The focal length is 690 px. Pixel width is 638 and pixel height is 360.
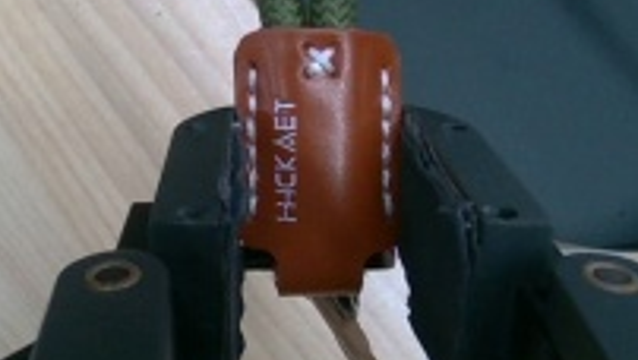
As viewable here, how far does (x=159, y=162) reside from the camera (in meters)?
0.24

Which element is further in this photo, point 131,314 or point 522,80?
point 522,80

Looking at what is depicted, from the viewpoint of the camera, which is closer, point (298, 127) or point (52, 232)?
point (298, 127)

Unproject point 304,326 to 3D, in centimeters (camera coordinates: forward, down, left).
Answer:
(24.2, 5.0, 0.6)

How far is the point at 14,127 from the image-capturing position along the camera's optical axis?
0.24 m

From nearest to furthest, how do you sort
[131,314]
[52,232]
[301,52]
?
[131,314], [301,52], [52,232]

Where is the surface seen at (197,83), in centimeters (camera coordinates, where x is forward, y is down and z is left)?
(24.9, -3.6, 4.5)

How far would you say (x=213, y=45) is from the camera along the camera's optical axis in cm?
25.1

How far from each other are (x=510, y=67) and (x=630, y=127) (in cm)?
4.7

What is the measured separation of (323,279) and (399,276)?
0.502ft

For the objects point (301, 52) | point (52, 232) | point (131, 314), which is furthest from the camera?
point (52, 232)

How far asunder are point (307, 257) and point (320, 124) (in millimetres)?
18

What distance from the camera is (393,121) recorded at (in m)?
0.10

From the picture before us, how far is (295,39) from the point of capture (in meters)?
0.09

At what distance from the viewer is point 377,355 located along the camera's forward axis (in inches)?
9.55

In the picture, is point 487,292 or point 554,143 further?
point 554,143

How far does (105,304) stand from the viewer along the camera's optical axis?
0.214 feet

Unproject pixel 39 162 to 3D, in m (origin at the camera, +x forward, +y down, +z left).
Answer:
(0.242, -0.006, 0.102)

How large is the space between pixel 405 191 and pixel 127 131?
0.562 ft

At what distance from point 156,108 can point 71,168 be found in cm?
3.8

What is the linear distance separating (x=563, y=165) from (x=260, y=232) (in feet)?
0.60

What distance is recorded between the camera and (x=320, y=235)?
0.10 metres

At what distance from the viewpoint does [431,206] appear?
0.09m
